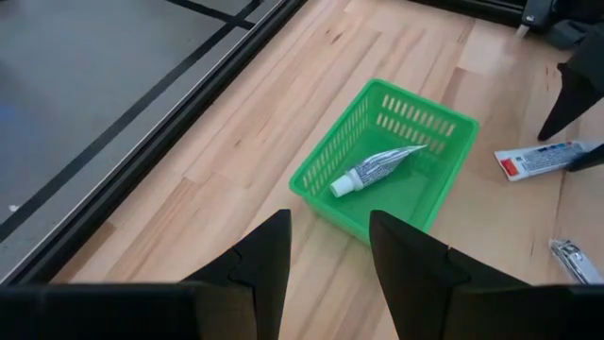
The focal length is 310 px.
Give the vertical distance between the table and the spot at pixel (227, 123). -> It's 0.000 m up.
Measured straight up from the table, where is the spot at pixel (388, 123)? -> Its height is 0.019 m.
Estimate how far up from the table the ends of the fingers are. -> The tips are 0.175 m up.
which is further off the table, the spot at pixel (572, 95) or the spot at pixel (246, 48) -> It's the spot at pixel (572, 95).
